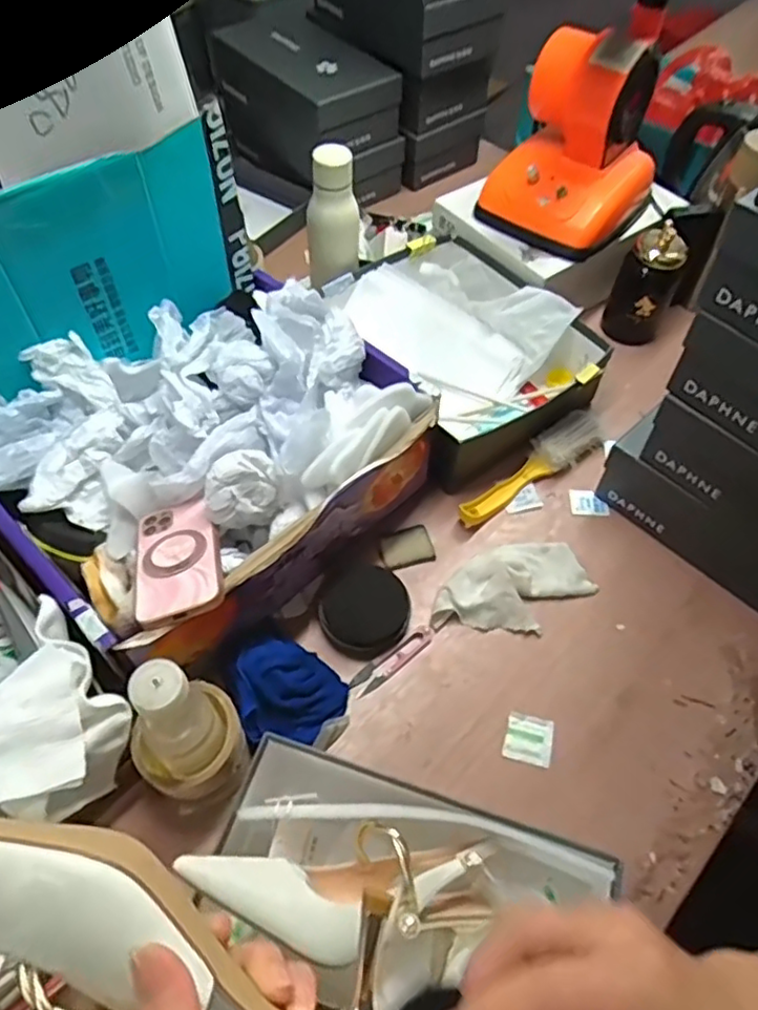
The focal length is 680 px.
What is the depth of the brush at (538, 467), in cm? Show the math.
Opposite edges: (458, 520), (598, 422)
Real span across the view ≈ 20.4 cm
Span in pixels = √((598 - 458)² + (520 - 422)²) = 171 px
Depth = focal length · real span / span in pixels = 680 · 20.4 / 171 = 81.1 cm
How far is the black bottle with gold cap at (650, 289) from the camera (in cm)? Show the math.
Opposite edges: (671, 219), (617, 343)
Real span across the view ≈ 18.1 cm
Span in pixels = √((671 - 617)² + (343 - 219)²) = 135 px
Depth = focal length · real span / span in pixels = 680 · 18.1 / 135 = 91.2 cm
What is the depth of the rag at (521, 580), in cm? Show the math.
Opposite edges: (438, 591), (597, 590)
Real span across the view ≈ 17.1 cm
Span in pixels = √((597 - 438)² + (591 - 590)²) = 159 px
Depth = focal length · real span / span in pixels = 680 · 17.1 / 159 = 73.1 cm
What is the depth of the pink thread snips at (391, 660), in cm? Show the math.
Opposite edges: (351, 691), (431, 628)
Real span across the view ≈ 10.5 cm
Span in pixels = √((431 - 351)² + (691 - 628)²) = 102 px
Depth = focal length · real span / span in pixels = 680 · 10.5 / 102 = 70.0 cm
